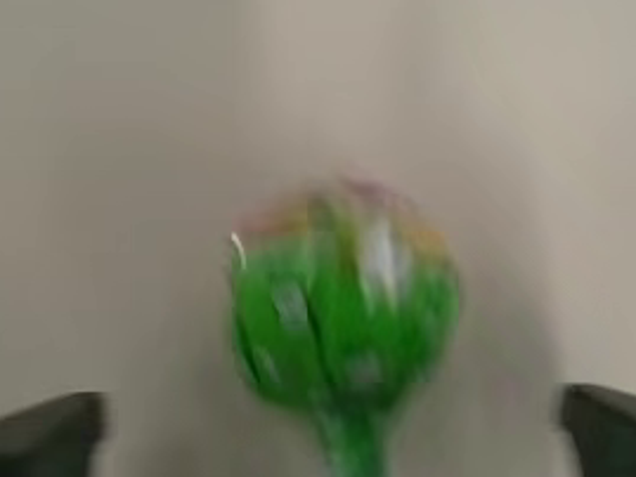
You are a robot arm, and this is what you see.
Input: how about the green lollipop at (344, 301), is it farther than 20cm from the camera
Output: No.
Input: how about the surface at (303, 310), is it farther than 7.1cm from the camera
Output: Yes.
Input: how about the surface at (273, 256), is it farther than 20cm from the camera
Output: No.
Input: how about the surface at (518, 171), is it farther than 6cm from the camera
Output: Yes.
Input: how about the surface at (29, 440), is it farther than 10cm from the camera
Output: No.
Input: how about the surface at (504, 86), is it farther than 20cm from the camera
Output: No.
